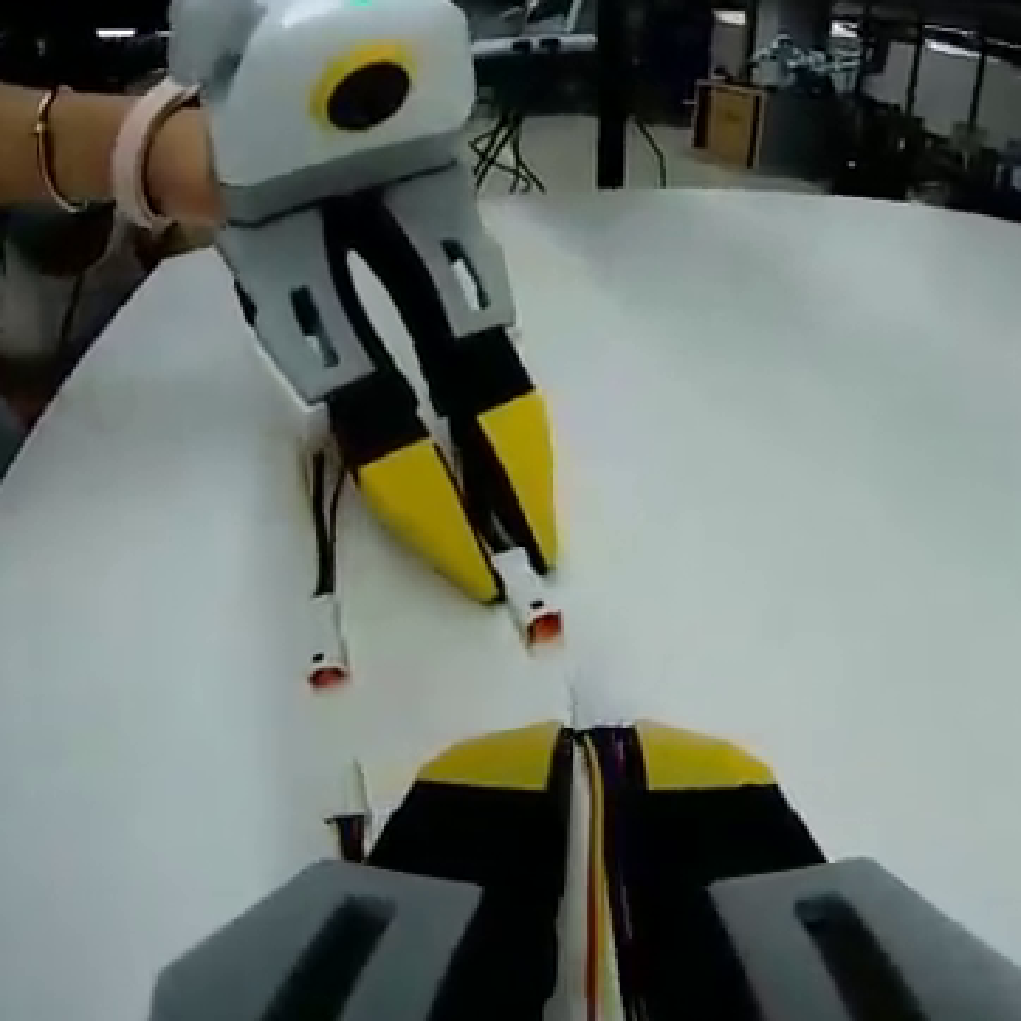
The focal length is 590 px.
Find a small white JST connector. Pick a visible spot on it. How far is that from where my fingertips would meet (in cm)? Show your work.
Where the fingertips would meet: pixel (636, 699), depth ≈ 12.8 cm
Small white JST connector: pixel (537, 613), depth ≈ 15.6 cm
Forward = object depth − fingertip depth = 15.6 − 12.8 = 2.8 cm
Right of the fingertips ≈ -2.5 cm
Down from the fingertips ≈ -1.3 cm
Straight-line distance = √(forward² + right² + down²) = √(2.8² + (-2.5)² + (-1.3)²) = 4.0 cm
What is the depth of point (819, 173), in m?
4.366
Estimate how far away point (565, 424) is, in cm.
23.1
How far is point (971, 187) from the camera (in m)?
3.447
